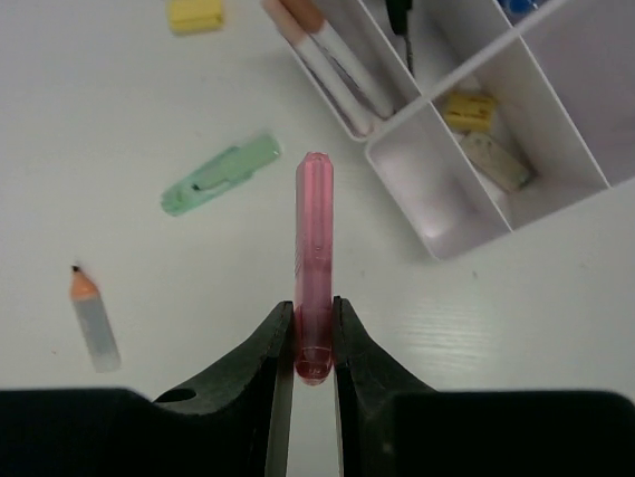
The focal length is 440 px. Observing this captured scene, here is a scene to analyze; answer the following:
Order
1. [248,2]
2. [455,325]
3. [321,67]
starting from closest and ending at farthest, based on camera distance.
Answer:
[321,67], [248,2], [455,325]

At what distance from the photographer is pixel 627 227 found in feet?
1.085

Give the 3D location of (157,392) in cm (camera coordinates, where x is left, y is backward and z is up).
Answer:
(15.3, -42.1, -14.8)

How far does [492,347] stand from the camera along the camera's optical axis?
365 millimetres

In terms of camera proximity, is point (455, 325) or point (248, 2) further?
point (455, 325)

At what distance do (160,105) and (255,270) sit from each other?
15.5 cm

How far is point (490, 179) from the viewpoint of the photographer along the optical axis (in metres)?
0.336

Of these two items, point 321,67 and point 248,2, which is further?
point 248,2

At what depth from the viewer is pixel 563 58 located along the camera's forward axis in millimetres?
262

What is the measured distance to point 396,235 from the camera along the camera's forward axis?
1.171 ft

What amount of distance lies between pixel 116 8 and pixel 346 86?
0.664 feet

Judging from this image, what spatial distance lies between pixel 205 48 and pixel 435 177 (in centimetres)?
20.4

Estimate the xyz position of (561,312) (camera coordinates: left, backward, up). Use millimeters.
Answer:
(-200, -351, -60)

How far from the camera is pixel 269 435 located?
0.081m

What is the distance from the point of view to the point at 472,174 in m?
0.267

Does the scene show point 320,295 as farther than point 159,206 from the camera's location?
No

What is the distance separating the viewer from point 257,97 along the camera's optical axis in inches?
13.78

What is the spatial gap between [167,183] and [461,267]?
0.831ft

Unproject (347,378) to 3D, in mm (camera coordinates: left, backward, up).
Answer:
(-6, -82, -26)

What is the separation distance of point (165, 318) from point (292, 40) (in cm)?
26.5

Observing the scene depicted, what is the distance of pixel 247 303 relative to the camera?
38.8 cm

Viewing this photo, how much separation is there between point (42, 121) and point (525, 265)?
418 millimetres

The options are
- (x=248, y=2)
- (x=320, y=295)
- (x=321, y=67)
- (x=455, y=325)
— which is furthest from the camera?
(x=455, y=325)
